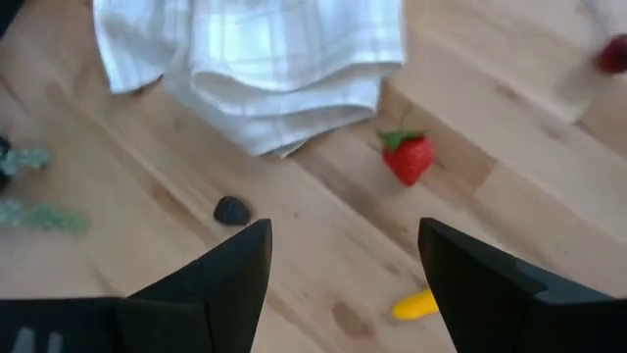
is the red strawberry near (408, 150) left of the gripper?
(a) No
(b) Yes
a
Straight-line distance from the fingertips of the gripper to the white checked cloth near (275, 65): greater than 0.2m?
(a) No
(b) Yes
a
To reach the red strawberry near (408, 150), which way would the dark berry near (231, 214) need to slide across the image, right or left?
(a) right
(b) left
a
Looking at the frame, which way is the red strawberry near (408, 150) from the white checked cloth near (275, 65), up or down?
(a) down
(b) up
a
